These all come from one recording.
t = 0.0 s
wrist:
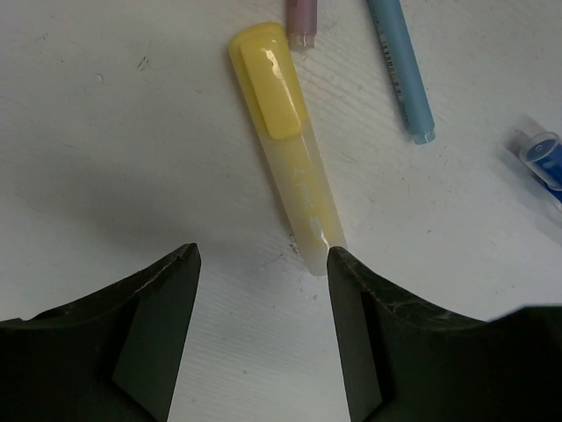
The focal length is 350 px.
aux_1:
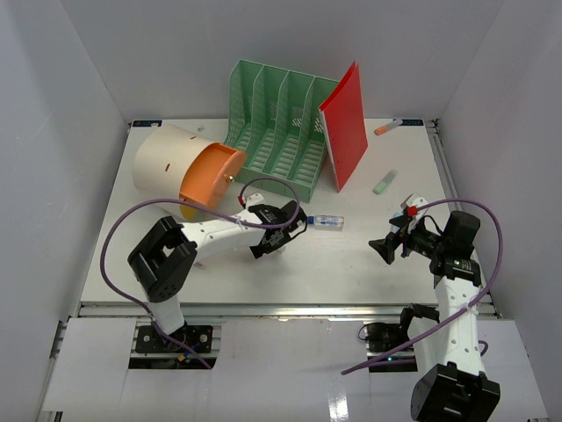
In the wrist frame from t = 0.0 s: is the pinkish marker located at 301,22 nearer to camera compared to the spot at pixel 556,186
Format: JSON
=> {"value": true}
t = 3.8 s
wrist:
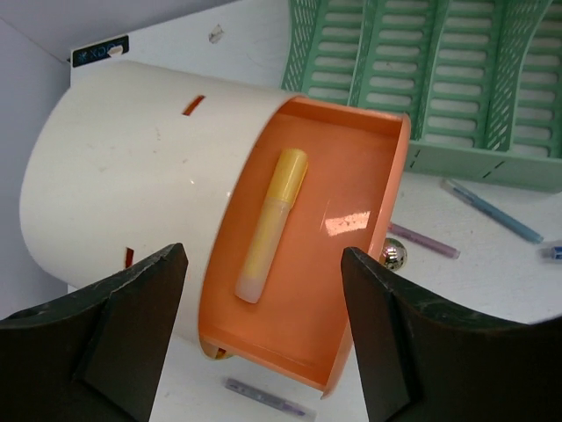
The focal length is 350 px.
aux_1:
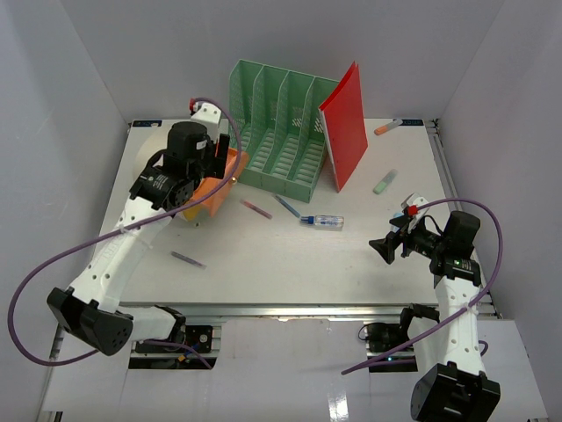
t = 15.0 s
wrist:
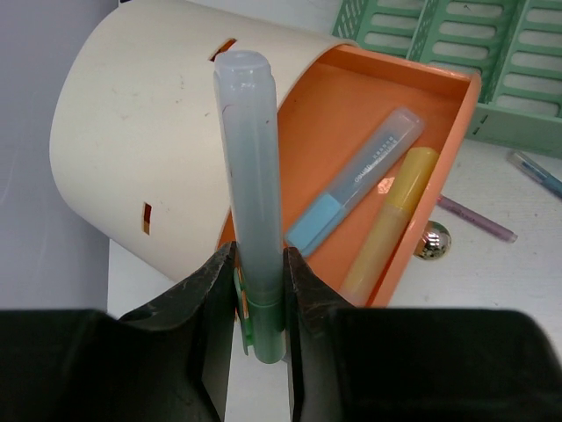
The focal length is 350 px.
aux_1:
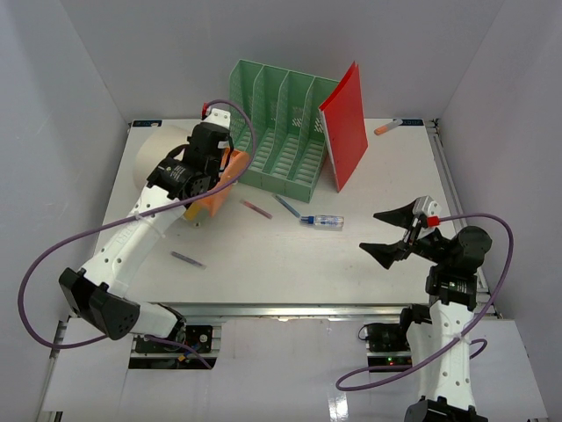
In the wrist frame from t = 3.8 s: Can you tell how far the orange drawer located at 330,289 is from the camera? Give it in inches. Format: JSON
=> {"value_in": 9.6}
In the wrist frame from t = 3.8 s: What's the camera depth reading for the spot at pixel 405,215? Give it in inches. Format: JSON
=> {"value_in": 16.6}
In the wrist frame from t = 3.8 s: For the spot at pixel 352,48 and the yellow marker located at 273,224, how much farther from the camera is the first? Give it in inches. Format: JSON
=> {"value_in": 8.7}
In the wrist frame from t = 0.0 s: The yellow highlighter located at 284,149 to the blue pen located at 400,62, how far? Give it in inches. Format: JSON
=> {"value_in": 2.5}
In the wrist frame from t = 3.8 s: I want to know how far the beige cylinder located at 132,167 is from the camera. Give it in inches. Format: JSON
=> {"value_in": 8.8}
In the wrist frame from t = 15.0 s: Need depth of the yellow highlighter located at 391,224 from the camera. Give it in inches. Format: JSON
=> {"value_in": 7.9}
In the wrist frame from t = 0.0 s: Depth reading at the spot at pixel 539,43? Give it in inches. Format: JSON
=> {"value_in": 6.3}
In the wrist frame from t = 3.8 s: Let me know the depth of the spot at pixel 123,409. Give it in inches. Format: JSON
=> {"value_in": 3.7}
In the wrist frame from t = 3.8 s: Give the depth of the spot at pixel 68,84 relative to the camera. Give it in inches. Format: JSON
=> {"value_in": 24.5}
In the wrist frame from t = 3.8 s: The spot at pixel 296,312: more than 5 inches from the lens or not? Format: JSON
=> {"value": true}
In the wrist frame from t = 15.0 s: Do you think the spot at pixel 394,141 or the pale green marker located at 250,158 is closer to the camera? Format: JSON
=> {"value": "pale green marker located at 250,158"}
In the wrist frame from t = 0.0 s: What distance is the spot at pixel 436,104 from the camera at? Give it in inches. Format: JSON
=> {"value_in": 6.5}
